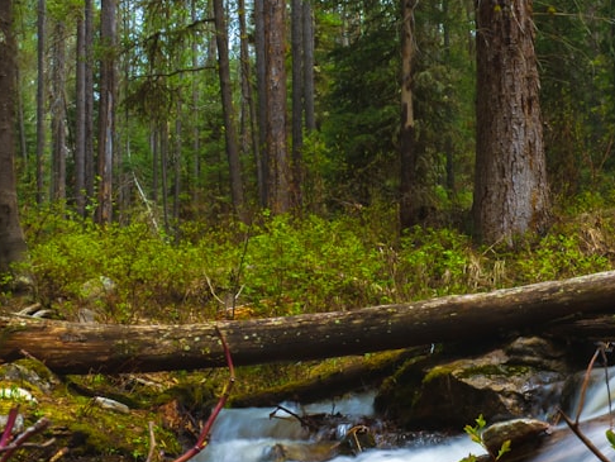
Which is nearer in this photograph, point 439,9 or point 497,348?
point 497,348

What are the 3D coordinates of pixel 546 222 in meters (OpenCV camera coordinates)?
(2.63, -0.10, 9.28)

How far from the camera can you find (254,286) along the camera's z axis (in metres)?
8.95

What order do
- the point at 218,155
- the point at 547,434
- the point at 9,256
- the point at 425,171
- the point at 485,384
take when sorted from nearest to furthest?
the point at 547,434 < the point at 485,384 < the point at 9,256 < the point at 425,171 < the point at 218,155

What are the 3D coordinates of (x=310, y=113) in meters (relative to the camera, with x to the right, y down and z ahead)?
(0.13, -2.93, 22.02)

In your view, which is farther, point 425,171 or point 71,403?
point 425,171

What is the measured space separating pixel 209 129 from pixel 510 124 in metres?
26.3

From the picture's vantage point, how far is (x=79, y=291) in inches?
401

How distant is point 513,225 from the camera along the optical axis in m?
9.20

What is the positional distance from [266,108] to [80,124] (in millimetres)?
13739

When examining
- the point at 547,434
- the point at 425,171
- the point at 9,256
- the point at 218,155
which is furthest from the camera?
the point at 218,155

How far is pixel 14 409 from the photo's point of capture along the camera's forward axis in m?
0.90

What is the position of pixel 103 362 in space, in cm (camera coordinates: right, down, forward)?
(-163, 107, 715)

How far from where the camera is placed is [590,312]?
669 cm

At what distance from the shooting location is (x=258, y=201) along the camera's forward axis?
17630mm

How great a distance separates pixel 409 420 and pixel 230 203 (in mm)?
12645

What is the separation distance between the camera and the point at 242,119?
24.3 meters

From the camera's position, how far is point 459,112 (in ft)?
56.6

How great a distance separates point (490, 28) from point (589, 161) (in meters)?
5.40

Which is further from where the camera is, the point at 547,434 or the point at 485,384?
the point at 485,384

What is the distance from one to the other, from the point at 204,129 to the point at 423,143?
26499mm

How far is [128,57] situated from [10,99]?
6281 millimetres

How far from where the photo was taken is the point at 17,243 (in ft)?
33.9
